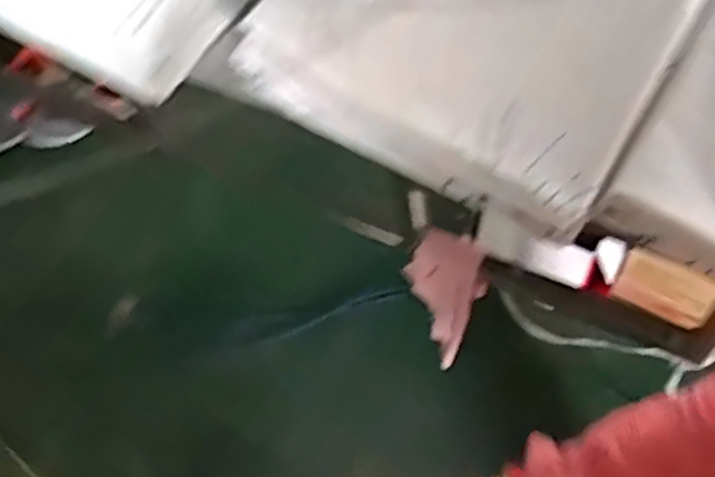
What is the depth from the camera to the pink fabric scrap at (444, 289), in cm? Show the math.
Edges: (430, 227), (446, 369)
Physical span across the line of sight ≈ 19.4 cm
Span in pixels = √((446 − 430)² + (369 − 227)²) = 143 px
Focal length ≈ 780 px
Depth = focal length × physical span / span in pixels = 780 × 19.4 / 143 = 105.8 cm
